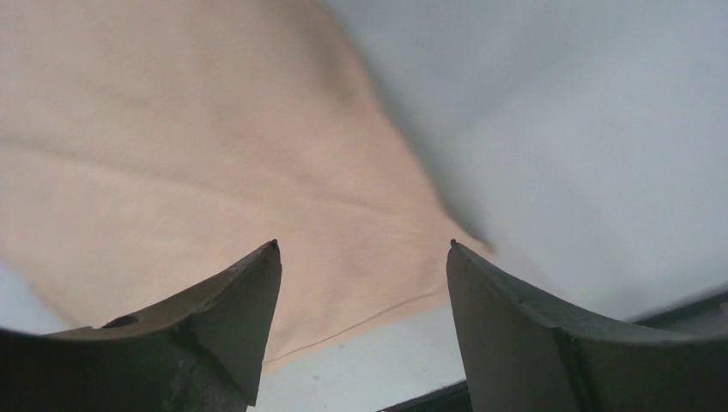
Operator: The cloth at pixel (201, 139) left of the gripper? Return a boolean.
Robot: true
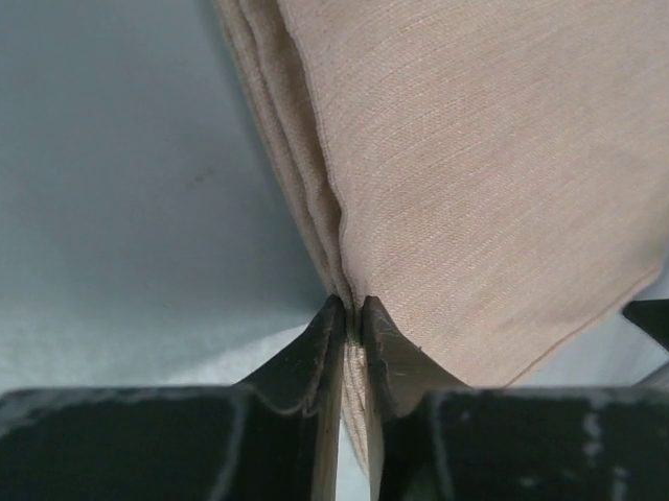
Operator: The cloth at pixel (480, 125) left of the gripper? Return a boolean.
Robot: false
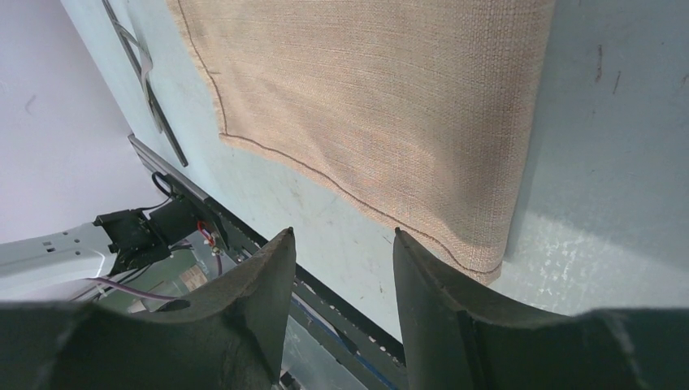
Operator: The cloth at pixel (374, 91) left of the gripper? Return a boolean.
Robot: false
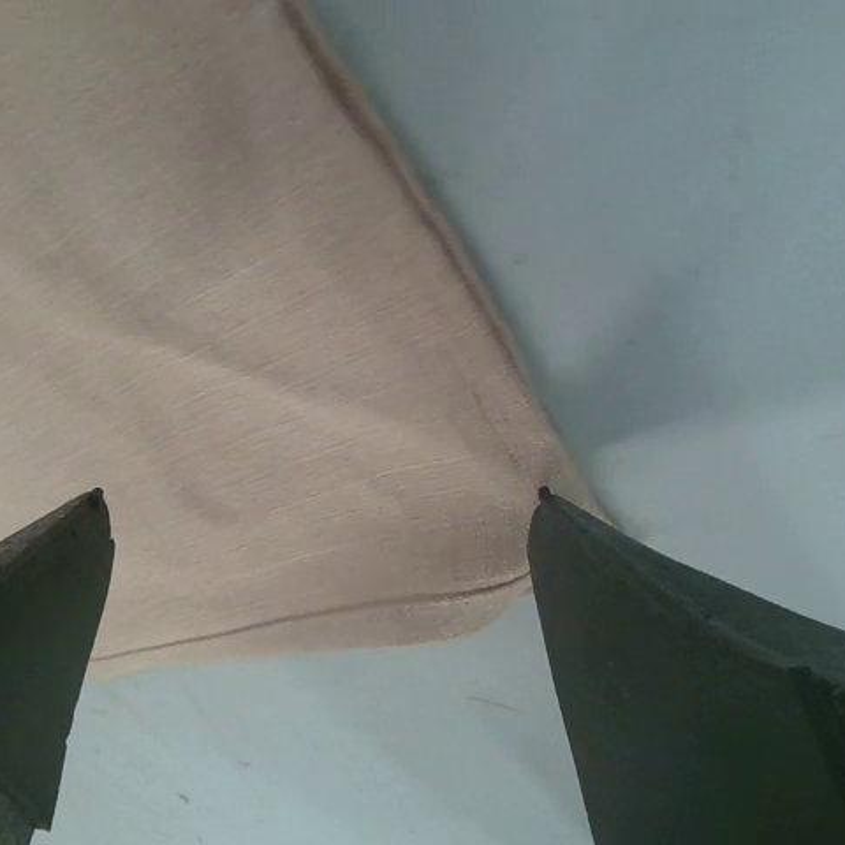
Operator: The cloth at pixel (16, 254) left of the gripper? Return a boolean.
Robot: true
